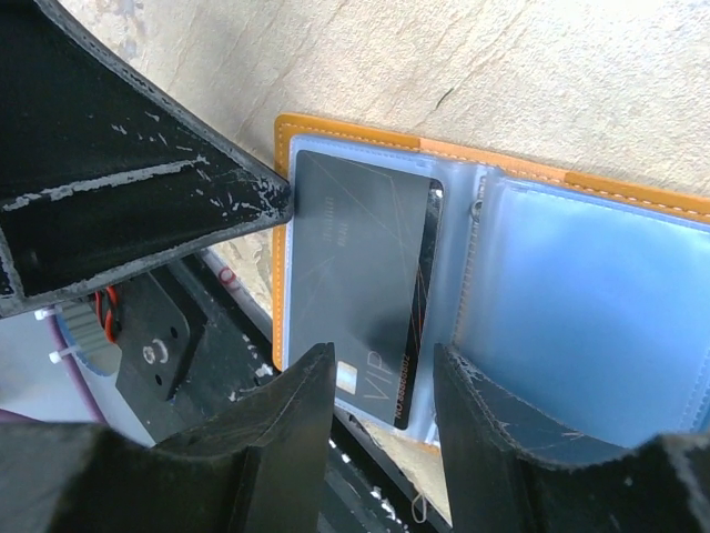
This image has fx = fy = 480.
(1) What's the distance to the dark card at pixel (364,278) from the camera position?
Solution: Depth: 15 cm.
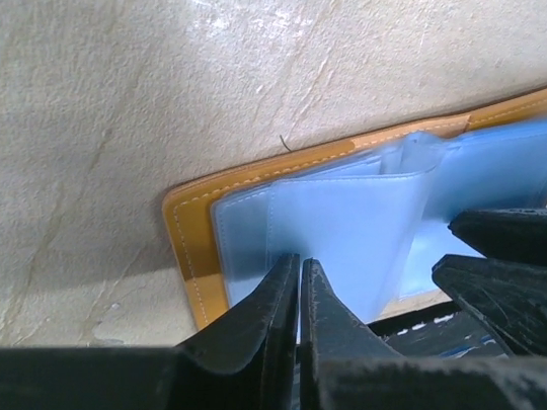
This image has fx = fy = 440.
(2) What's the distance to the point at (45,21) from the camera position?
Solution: Depth: 8 cm.
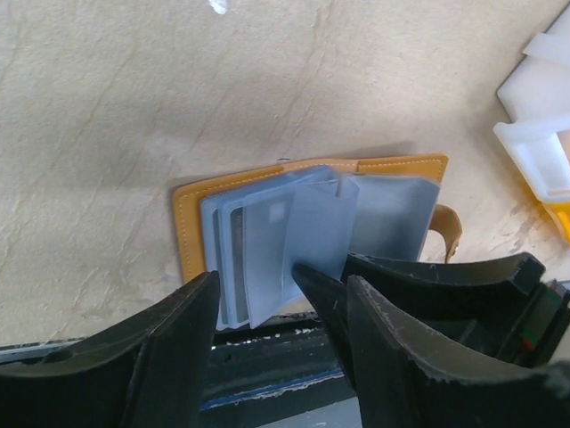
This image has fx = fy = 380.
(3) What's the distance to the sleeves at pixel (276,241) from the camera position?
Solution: Depth: 21 cm.
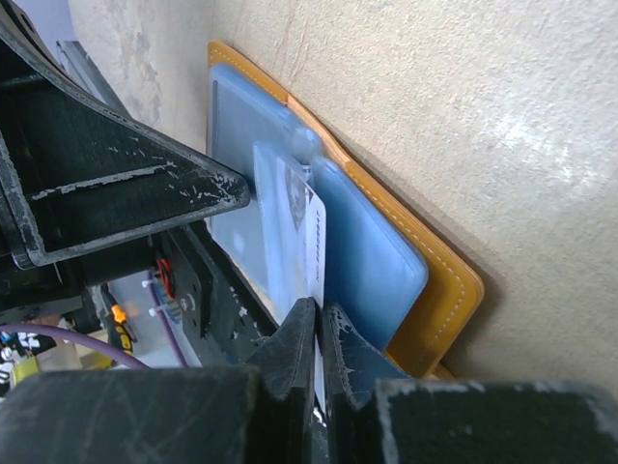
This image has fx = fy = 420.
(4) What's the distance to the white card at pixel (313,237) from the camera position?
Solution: Depth: 14 cm.
